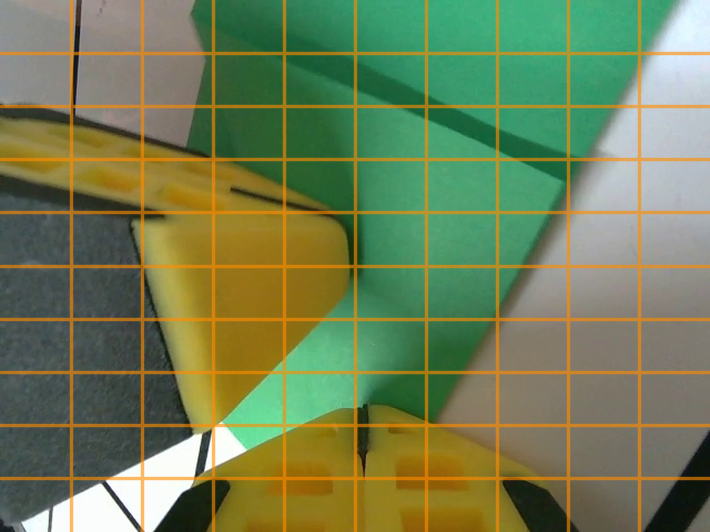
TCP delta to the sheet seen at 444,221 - right: 1.4 cm, then up: 4.5 cm, then forward: 0.7 cm
